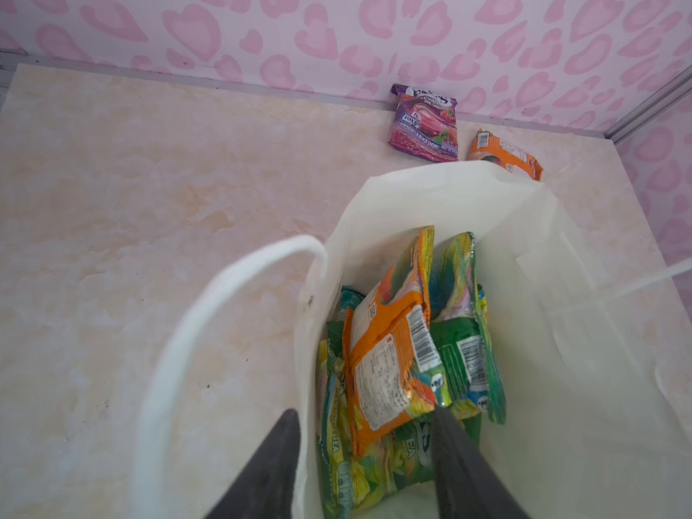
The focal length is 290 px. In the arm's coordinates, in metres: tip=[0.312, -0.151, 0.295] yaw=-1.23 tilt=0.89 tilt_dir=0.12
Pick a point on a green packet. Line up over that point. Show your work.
Green packet: at (354, 489)
Going straight down, the gripper lands at: (302, 397)
Offset right in the image ≈ 0.037 m
Offset up in the image ≈ -0.060 m
Image right, in the arm's axes = (cos(yaw), sin(yaw)) = (cos(-1.23), sin(-1.23)) = (0.334, -0.942)
Image up, in the arm's axes = (-sin(yaw), cos(yaw)) = (0.942, 0.334)
Move = offset right · image right + offset up · image up = 0.037 · (0.334, -0.942) + (-0.060) · (0.942, 0.334) = (-0.044, -0.055) m
New position = tip + move = (0.312, -0.151) + (-0.044, -0.055) = (0.268, -0.206) m
Length of the move = √((-0.044)² + (-0.055)²) = 0.070 m
Lined up before moving (within 0.02 m)? 0.070 ≥ 0.02, so no
